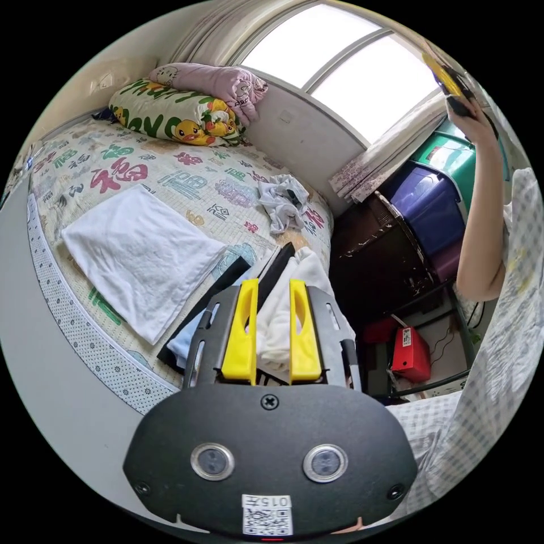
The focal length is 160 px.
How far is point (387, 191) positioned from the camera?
1.07m

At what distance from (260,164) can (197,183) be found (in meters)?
0.82

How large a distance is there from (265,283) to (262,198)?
0.62 m

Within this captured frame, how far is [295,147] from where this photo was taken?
1.29 m

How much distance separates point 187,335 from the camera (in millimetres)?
311

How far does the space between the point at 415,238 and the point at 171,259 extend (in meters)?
1.35

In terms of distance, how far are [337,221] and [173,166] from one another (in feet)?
5.10

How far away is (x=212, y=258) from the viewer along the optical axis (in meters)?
0.46

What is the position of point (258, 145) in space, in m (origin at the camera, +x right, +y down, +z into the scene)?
(-0.163, -1.392, 1.341)

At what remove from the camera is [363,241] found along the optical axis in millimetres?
1020

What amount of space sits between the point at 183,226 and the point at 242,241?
23.3cm

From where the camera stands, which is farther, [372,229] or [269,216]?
[372,229]

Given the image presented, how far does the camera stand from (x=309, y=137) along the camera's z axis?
118.5 centimetres

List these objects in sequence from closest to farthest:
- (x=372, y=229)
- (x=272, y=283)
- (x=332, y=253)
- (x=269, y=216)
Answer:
1. (x=272, y=283)
2. (x=269, y=216)
3. (x=372, y=229)
4. (x=332, y=253)

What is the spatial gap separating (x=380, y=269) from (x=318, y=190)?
41.11 inches

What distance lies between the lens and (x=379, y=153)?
36.83 inches

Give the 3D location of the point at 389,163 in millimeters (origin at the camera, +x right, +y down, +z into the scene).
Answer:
(998, -985, 946)

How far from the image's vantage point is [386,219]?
88.5cm

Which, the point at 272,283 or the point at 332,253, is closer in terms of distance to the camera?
the point at 272,283

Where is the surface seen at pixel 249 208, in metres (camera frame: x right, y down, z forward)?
(-0.123, -0.338, 0.740)

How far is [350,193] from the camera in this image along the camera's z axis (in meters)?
1.27

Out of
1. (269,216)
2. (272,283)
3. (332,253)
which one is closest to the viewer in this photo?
(272,283)

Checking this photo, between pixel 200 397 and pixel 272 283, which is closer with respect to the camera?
pixel 200 397
